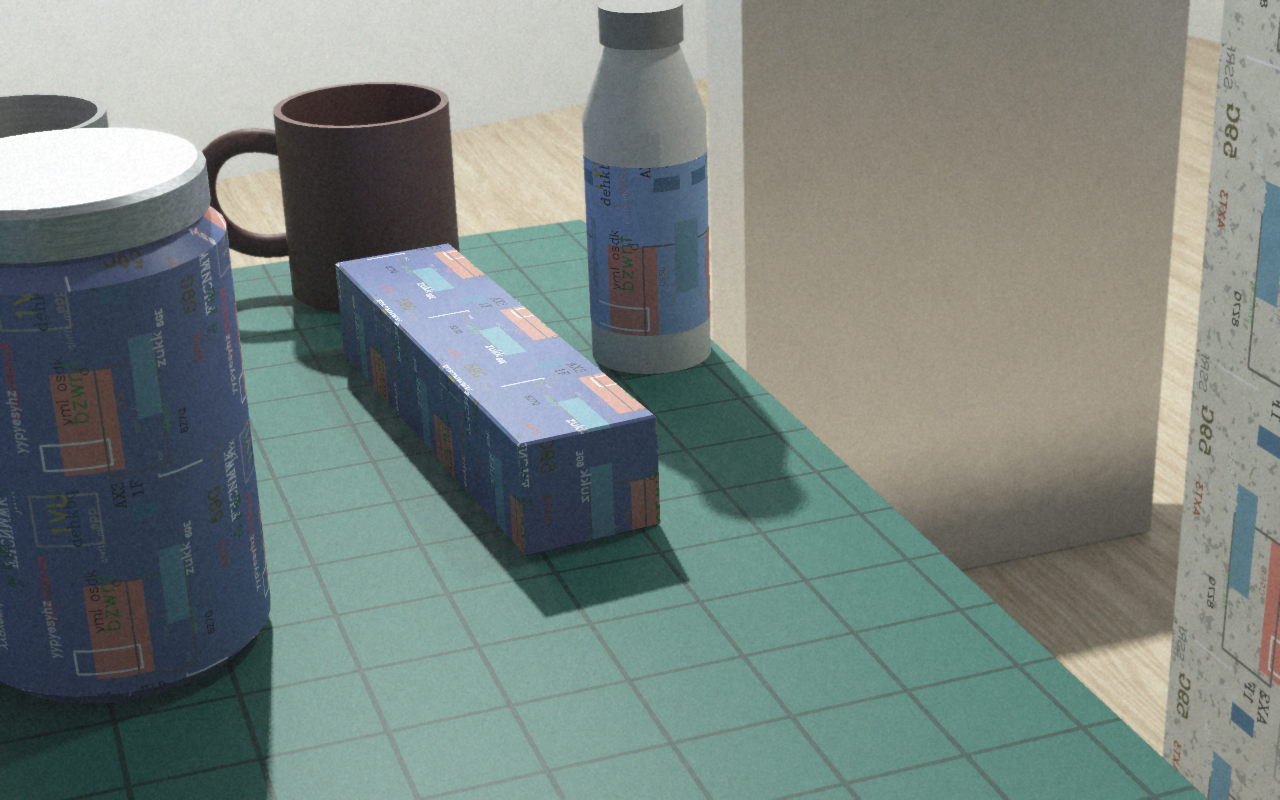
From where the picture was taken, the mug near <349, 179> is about 79.1cm away.
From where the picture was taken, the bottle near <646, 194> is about 71.8cm away.
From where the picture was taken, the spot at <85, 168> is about 52.1cm away.
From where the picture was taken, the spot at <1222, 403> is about 105.8cm away.
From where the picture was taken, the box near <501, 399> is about 63.3cm away.
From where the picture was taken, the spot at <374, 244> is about 80.2cm away.
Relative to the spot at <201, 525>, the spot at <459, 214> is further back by 283.6cm.
